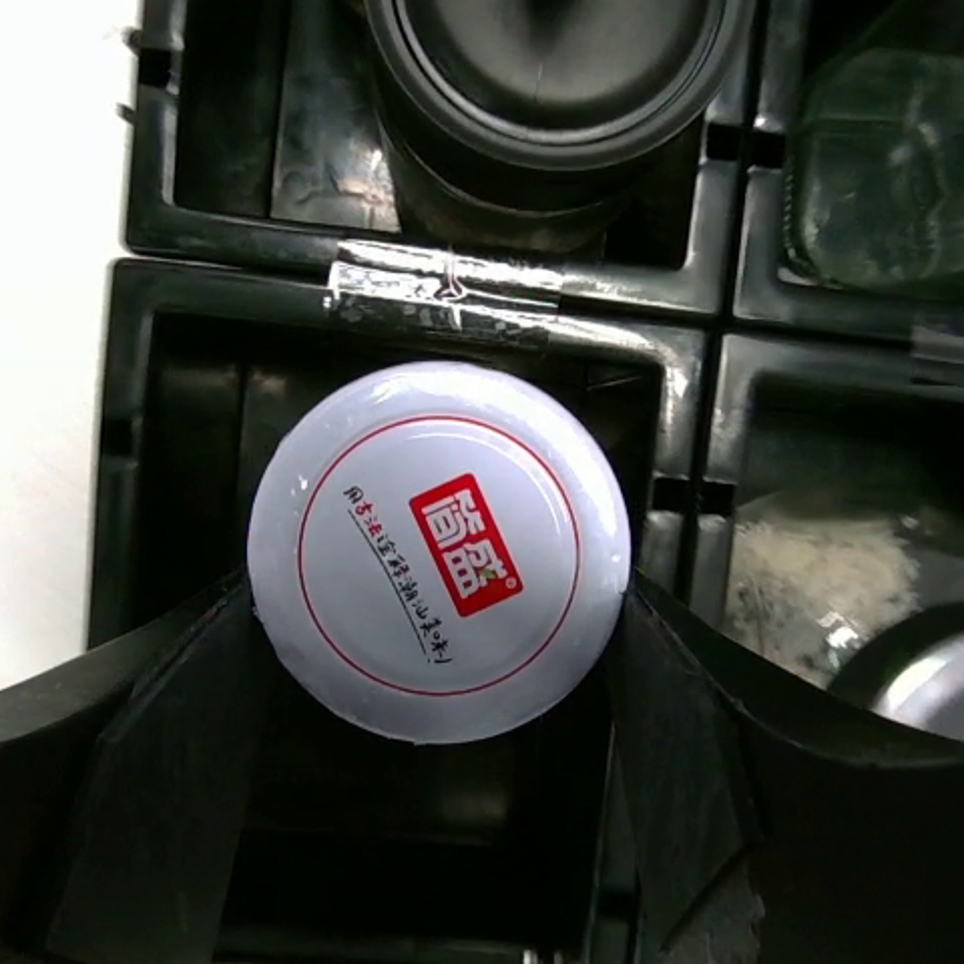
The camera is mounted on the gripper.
- the black tray at (256, 129)/the white lid at (442, 547) closer to camera: The white lid.
- the white lid at (442, 547) est. width: 0.061 meters.
